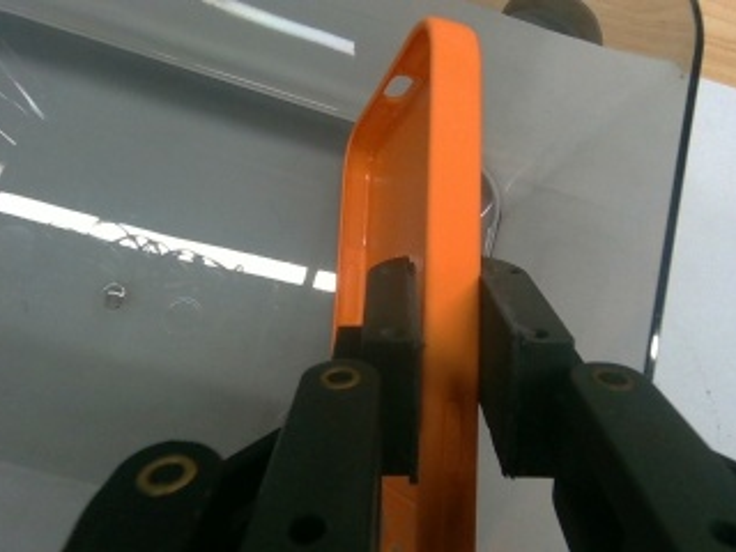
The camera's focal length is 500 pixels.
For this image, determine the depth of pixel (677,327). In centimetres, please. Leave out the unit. 17
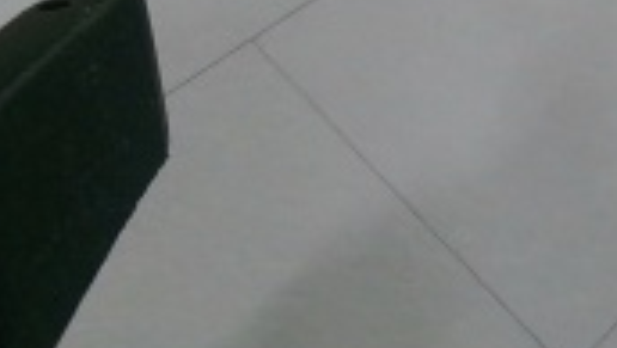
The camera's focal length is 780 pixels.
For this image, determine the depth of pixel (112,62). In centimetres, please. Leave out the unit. 9
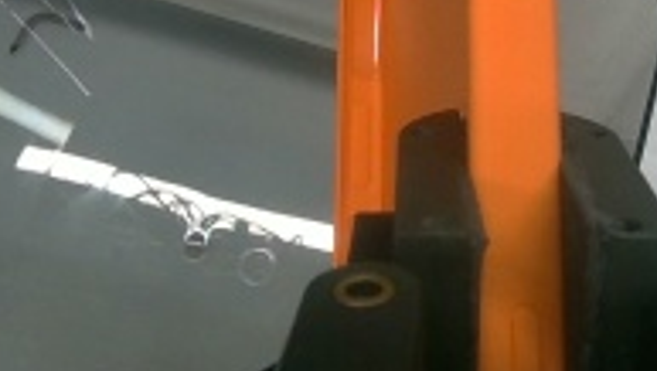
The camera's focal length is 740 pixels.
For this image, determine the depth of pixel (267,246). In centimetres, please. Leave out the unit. 25
